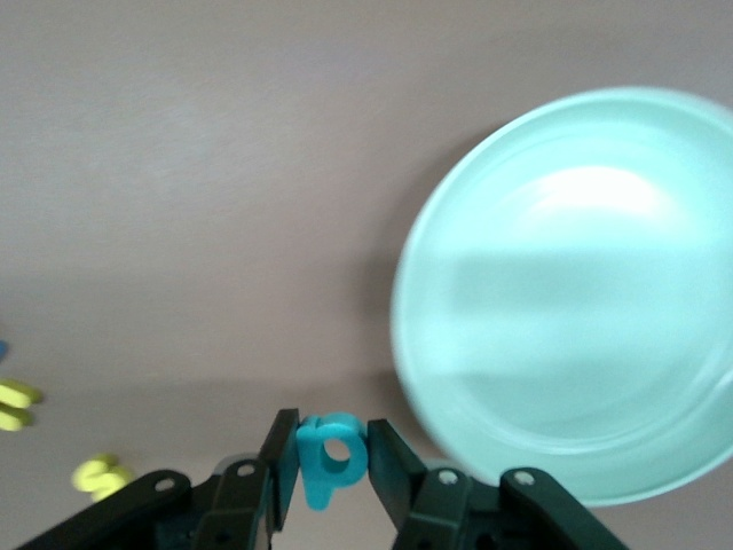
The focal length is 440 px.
Between the surface at x=24, y=281 and the surface at x=277, y=473, the one more in the foreground is the surface at x=277, y=473.
The distance between the lens and the green plate seen at x=573, y=298 is 22.6 centimetres.
Relative to the camera, the surface at x=419, y=126 sits at a depth of 21.8 centimetres.
From the lens, the surface at x=67, y=382 is about 23.7 centimetres away.
From the viewpoint of this photo, the surface at x=79, y=212 is 22.4 centimetres away.
In this image, the depth of the surface at x=30, y=456 is roughly 24.4 centimetres.
